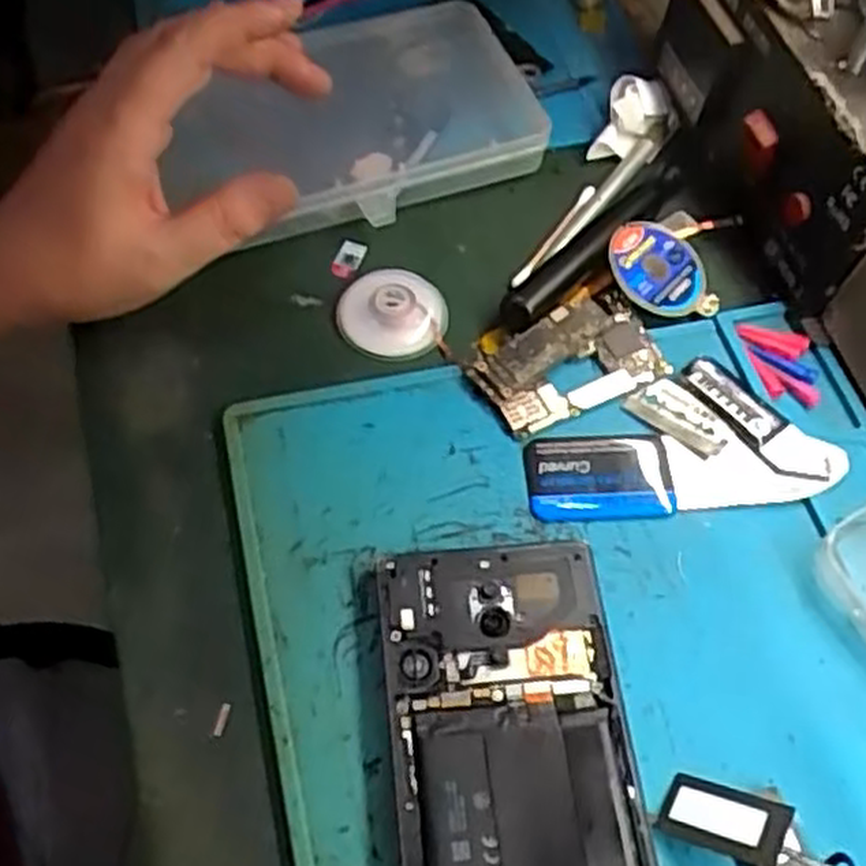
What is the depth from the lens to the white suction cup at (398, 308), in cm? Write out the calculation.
Edges: (335, 313), (449, 313)
Physical span parallel to the image plane ≈ 4.7 cm
Span in pixels = 449 - 335 = 114 px
Focal length ≈ 920 px
Distance from the camera = focal length · physical span / span in pixels = 920 · 4.7 / 114 = 37.9 cm
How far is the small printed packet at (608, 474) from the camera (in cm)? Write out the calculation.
Edges: (525, 482), (668, 475)
Physical span parallel to the image plane ≈ 5.3 cm
Span in pixels = √((668 - 525)² + (482 - 475)²) = 143 px
Distance from the camera = focal length · physical span / span in pixels = 920 · 5.3 / 143 = 34.1 cm
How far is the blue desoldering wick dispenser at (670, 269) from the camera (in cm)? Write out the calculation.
Edges: (610, 269), (705, 270)
Physical span parallel to the image plane ≈ 4.1 cm
Span in pixels = √((705 - 610)² + (270 - 269)²) = 95 px
Distance from the camera = focal length · physical span / span in pixels = 920 · 4.1 / 95 = 39.7 cm
